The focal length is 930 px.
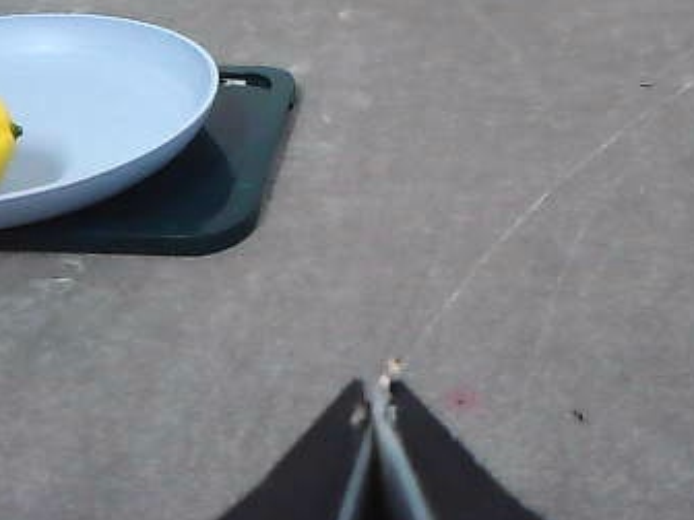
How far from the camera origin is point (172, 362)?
31.6 centimetres

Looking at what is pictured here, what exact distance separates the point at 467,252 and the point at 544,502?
0.12 meters

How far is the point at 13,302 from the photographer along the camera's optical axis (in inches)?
13.57

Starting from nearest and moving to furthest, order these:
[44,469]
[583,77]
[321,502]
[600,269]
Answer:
[321,502], [44,469], [600,269], [583,77]

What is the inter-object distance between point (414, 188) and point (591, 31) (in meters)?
0.20

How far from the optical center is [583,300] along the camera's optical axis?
33.8 centimetres

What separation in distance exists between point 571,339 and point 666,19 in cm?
31.0

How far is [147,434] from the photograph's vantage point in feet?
0.95

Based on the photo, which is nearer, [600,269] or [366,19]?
[600,269]

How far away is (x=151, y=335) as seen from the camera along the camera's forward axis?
1.075ft

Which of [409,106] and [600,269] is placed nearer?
[600,269]

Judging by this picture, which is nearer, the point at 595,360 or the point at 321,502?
the point at 321,502

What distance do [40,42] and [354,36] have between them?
174 mm

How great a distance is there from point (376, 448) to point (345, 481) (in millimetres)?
13

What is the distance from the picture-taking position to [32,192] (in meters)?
0.35

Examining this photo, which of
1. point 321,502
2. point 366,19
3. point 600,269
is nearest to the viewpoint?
point 321,502

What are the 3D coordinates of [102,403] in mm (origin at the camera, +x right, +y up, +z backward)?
(-78, -46, -301)

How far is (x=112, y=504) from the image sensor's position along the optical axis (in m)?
0.27

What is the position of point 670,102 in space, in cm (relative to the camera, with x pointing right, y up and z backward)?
(16.3, 8.0, -46.3)

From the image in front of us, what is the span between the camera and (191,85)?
0.43 meters

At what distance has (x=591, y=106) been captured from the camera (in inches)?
18.21

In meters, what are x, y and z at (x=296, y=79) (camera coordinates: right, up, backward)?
(-0.027, 0.097, -0.497)

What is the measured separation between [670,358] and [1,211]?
24.6cm
